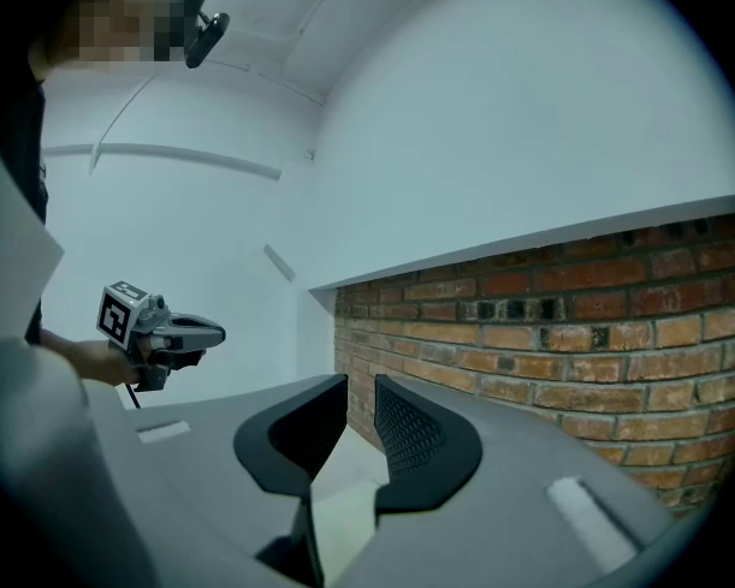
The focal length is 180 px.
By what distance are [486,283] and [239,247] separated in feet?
3.47

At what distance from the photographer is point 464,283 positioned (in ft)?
1.39

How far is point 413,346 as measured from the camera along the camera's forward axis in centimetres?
54.0

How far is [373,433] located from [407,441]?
75.0 centimetres

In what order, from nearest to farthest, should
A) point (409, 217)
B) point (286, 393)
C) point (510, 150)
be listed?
1. point (286, 393)
2. point (510, 150)
3. point (409, 217)

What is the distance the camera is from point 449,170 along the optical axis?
29.2cm

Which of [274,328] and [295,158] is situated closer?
[274,328]

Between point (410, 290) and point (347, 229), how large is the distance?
29.6 centimetres

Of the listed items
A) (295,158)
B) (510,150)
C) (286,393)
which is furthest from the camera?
(295,158)

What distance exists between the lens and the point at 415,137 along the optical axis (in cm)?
35.2

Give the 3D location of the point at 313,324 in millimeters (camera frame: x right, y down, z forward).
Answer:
(-278, 155, 903)

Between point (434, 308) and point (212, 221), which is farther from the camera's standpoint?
point (212, 221)

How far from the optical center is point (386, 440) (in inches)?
3.41

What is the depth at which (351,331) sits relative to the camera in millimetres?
817

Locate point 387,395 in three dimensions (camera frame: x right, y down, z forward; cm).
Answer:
(1.1, 5.4, 9.0)

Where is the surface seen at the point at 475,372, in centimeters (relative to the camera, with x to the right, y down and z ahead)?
(25.9, 18.8, 38.1)

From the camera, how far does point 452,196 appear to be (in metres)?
0.29

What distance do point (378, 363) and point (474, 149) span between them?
684mm

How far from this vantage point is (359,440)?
66.2 centimetres

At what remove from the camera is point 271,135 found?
0.86m

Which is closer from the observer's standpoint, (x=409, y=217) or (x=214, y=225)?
(x=409, y=217)

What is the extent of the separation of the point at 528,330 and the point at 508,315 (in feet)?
0.17

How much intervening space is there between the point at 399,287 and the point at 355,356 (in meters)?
0.38
